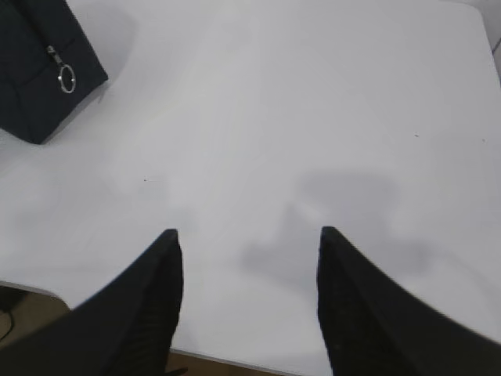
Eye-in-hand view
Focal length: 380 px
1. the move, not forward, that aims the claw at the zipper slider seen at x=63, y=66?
Left 186 mm and up 8 mm
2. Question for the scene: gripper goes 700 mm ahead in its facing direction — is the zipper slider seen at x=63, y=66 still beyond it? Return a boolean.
False
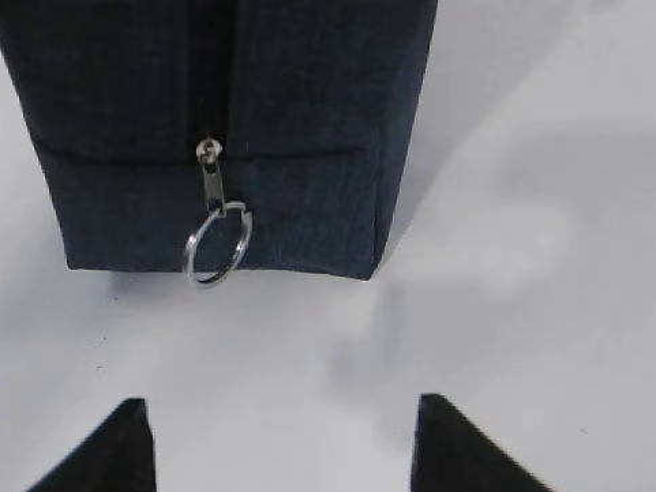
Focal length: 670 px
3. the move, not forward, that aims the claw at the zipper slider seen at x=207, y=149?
Left 18 mm and up 34 mm
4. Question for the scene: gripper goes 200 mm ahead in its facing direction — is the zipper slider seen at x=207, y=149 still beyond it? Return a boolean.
False
